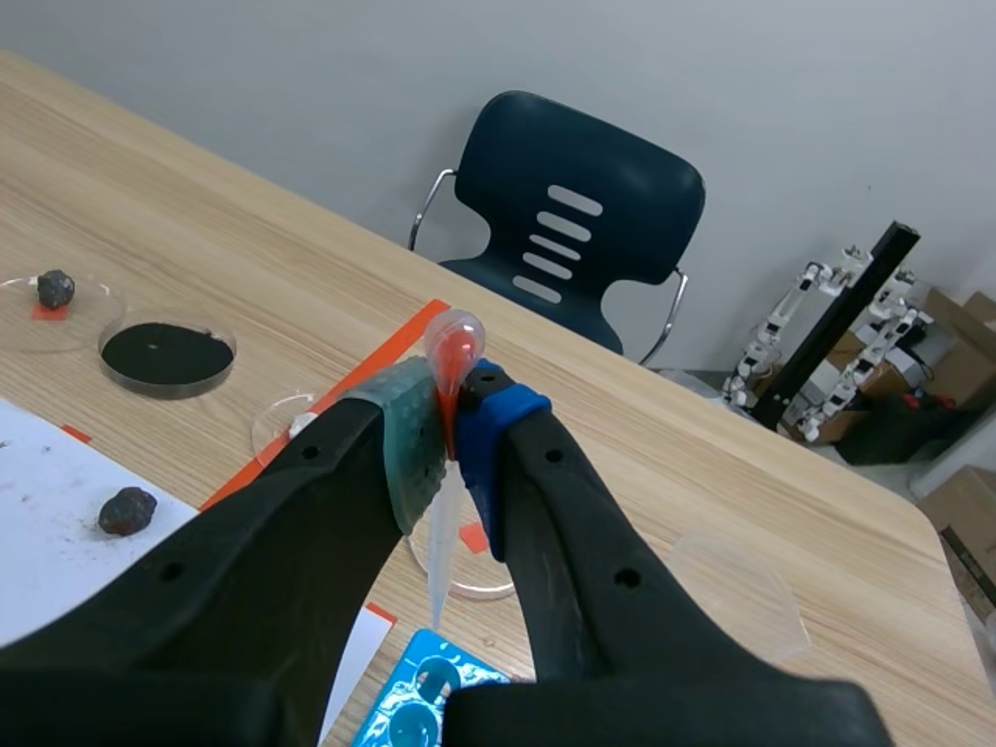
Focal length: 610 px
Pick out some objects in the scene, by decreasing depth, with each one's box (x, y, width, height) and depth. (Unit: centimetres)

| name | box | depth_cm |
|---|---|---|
| cardboard box | [924, 288, 72, 123] | 194.8 |
| cardboard box | [826, 325, 94, 77] | 183.7 |
| dark blue chair | [409, 92, 296, 271] | 113.5 |
| clear petri dish | [0, 272, 126, 80] | 45.1 |
| clear petri dish | [666, 532, 145, 131] | 43.9 |
| petri dish with black powder | [98, 308, 139, 92] | 43.3 |
| dark gray rock | [37, 269, 38, 41] | 42.9 |
| clear petri dish | [251, 391, 68, 74] | 42.5 |
| clear petri dish | [406, 489, 109, 110] | 38.4 |
| white paper sheet | [0, 398, 391, 341] | 33.7 |
| dark gray rock | [98, 487, 59, 50] | 32.5 |
| blue plastic tray | [352, 629, 157, 118] | 24.2 |

